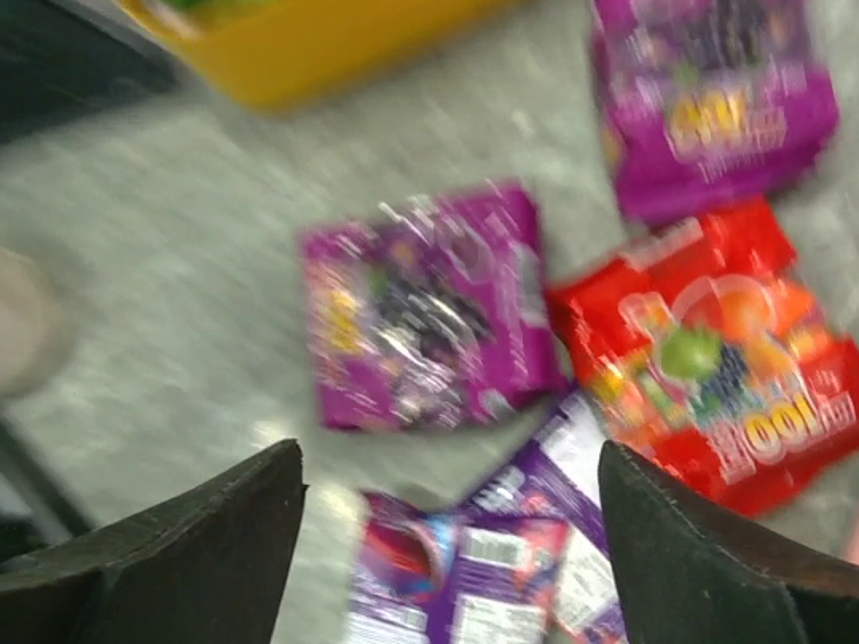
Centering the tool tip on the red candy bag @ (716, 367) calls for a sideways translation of 0.14 m right.
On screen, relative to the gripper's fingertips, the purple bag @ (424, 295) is higher.
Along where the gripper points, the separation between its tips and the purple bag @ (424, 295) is 0.21 m.
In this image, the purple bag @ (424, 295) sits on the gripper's left.
